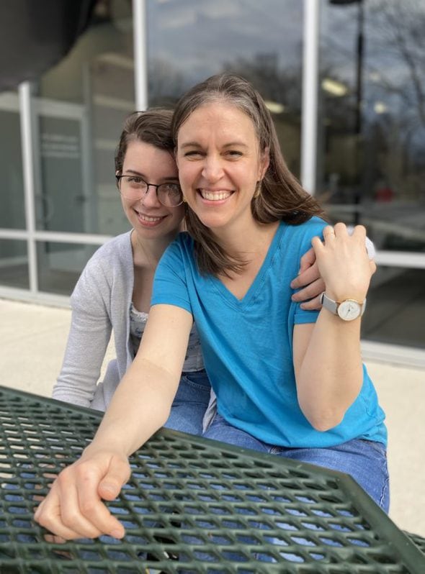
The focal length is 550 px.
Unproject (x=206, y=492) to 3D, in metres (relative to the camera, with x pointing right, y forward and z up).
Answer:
(-0.01, 0.86, -0.32)

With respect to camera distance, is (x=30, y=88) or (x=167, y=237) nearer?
(x=167, y=237)

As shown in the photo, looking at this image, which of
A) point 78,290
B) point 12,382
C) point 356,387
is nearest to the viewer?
point 356,387

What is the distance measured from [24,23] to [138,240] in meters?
5.56

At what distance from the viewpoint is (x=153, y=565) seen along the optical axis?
70 centimetres

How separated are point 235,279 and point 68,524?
0.81 metres

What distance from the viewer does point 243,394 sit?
1.38m

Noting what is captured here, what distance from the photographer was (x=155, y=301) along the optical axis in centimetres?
137

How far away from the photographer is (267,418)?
1358mm

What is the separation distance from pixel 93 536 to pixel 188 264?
32.0 inches

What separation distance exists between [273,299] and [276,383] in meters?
0.21

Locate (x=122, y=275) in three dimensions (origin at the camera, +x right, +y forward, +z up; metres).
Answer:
(-0.25, 1.57, 0.03)

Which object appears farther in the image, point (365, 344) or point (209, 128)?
point (365, 344)

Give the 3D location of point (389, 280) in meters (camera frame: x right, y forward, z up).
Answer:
(1.44, 4.52, 0.05)

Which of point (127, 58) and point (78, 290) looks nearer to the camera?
point (78, 290)

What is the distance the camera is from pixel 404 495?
248cm

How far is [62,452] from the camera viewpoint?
3.26 ft

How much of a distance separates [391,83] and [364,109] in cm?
28

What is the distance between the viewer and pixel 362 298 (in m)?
1.18

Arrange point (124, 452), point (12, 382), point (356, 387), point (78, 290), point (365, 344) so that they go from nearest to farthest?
point (124, 452)
point (356, 387)
point (78, 290)
point (12, 382)
point (365, 344)

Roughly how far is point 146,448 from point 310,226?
0.71 meters

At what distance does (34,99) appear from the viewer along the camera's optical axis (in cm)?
640

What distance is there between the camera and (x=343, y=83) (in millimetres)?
4477
